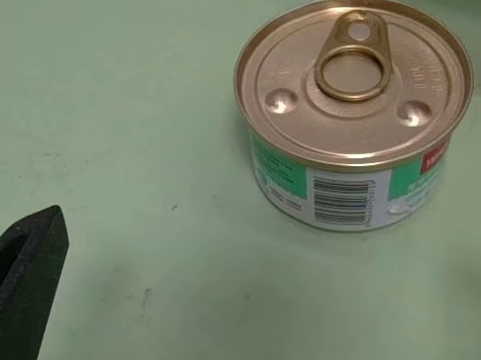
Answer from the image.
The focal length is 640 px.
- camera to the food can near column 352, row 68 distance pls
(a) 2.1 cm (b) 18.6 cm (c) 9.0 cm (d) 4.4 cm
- (b) 18.6 cm
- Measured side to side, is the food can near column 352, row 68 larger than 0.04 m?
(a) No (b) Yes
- (b) Yes
